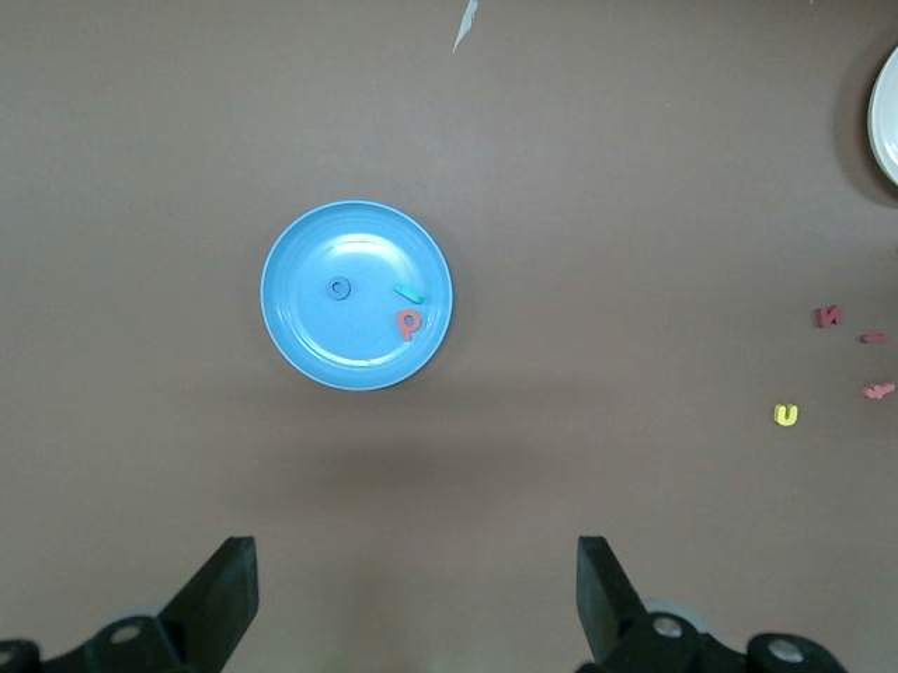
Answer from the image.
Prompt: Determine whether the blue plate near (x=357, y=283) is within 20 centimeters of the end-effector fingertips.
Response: No.

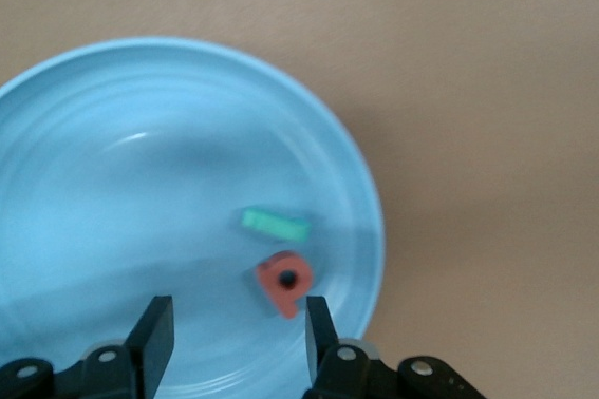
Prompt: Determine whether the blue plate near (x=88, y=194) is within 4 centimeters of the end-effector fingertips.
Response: No.

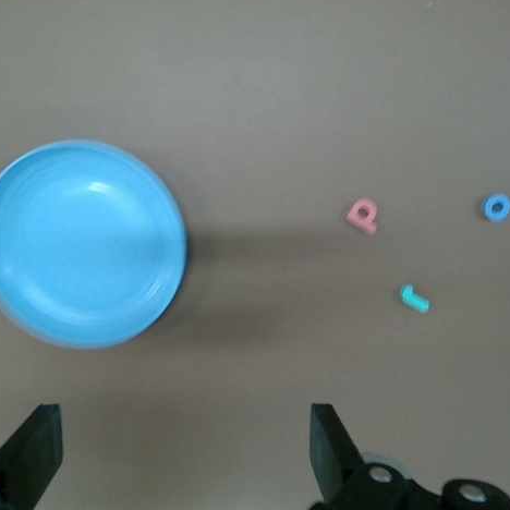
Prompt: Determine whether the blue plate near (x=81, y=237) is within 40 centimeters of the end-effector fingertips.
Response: Yes.

